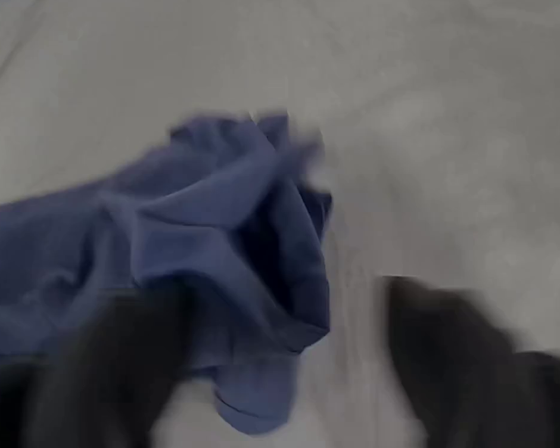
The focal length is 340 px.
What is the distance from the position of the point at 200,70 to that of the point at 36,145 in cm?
20.8

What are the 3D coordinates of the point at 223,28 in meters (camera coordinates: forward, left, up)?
(0.314, 0.062, 0.204)

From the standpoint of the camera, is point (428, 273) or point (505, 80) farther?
point (505, 80)

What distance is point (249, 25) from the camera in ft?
1.011

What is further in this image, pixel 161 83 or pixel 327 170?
pixel 161 83

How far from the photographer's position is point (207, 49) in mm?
307

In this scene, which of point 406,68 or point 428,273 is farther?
point 406,68

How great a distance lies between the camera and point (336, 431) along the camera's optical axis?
173 millimetres

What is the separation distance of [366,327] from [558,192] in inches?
6.22

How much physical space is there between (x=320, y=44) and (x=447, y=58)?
0.382ft

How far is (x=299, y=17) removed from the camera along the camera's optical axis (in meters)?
0.296

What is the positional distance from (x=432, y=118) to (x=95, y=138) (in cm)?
30.4

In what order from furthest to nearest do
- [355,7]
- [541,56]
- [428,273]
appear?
[355,7]
[541,56]
[428,273]

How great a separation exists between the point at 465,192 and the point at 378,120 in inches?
3.29

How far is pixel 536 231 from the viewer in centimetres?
18.0

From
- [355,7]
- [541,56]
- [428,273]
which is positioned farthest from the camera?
[355,7]

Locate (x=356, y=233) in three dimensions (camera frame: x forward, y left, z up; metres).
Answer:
(0.212, -0.048, -0.007)

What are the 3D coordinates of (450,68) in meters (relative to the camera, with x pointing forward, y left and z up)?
(0.236, -0.143, 0.122)

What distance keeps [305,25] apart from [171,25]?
0.556ft

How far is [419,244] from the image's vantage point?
20.0 centimetres

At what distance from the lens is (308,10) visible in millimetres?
297

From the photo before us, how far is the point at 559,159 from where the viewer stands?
188mm

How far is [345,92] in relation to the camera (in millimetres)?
251
